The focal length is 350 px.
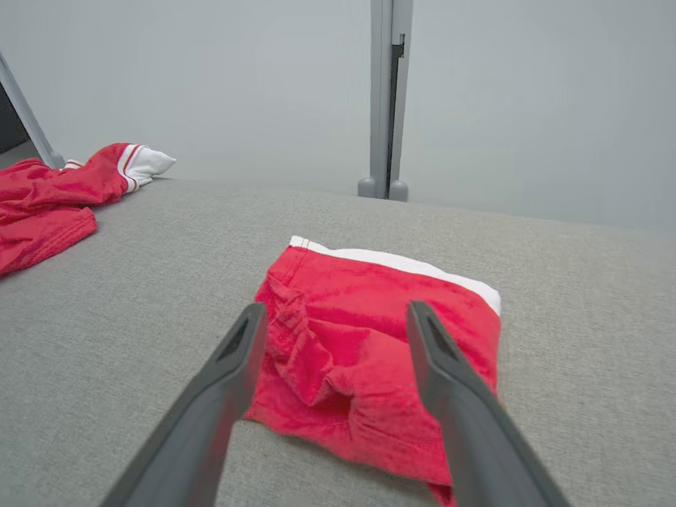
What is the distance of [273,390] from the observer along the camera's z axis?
194mm

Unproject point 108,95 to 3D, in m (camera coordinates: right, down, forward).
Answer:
(-0.573, -0.395, 0.880)

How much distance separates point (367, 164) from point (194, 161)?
46.2 cm

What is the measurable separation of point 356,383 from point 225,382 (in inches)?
3.59

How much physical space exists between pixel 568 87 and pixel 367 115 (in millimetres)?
344

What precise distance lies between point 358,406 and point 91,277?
30.7 centimetres

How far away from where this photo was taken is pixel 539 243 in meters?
0.365

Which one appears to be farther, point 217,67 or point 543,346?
point 217,67

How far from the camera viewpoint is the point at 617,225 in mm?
686

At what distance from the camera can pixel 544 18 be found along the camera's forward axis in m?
0.549

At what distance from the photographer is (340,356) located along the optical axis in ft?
0.620

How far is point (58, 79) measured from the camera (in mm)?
897

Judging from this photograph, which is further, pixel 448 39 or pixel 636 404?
pixel 448 39

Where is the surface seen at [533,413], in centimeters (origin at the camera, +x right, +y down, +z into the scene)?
(12.1, 9.9, 20.9)

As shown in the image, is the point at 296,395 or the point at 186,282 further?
the point at 186,282

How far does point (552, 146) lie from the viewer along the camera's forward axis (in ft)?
2.125

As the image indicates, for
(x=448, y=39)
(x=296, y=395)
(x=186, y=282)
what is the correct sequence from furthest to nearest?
(x=448, y=39)
(x=186, y=282)
(x=296, y=395)

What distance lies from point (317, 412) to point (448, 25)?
2.118 feet

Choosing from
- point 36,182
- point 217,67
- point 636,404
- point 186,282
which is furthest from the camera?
point 217,67

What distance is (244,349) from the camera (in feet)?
0.274

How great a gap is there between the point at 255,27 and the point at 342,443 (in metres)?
0.755

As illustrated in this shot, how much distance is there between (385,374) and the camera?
0.158 m

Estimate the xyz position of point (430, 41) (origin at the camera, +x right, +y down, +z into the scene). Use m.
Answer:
(0.156, -0.357, 0.614)
